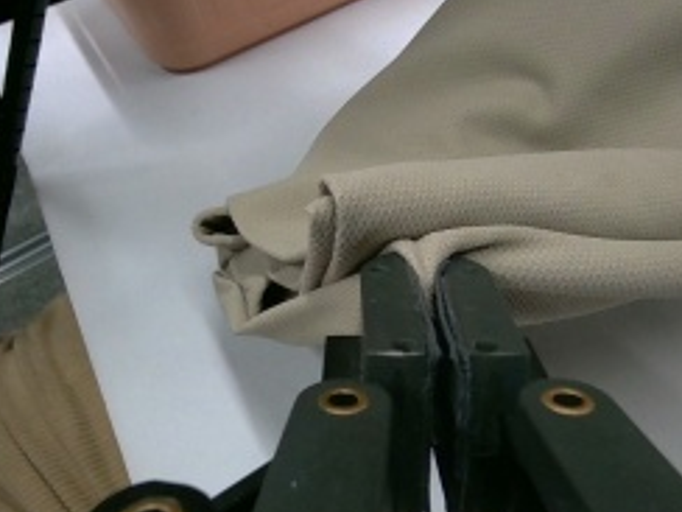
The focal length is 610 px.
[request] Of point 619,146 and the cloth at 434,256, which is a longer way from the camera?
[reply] point 619,146
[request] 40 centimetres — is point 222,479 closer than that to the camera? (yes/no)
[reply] Yes.
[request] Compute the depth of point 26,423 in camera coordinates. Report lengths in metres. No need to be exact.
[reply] 0.30
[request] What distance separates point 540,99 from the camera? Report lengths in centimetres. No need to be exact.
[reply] 15
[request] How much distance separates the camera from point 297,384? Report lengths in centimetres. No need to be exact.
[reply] 19
